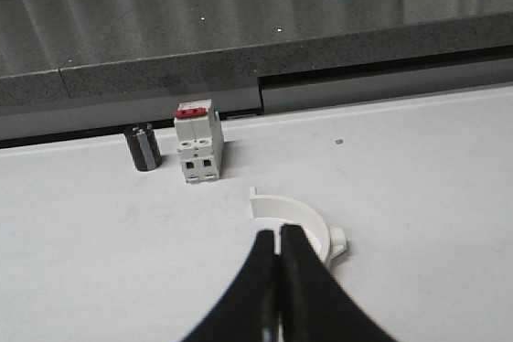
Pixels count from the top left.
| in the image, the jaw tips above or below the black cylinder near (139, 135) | below |
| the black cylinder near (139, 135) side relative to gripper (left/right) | left |
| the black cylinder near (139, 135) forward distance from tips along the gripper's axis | 13.6 in |
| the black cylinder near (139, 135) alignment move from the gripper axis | left 5.8 in and down 3.6 in |
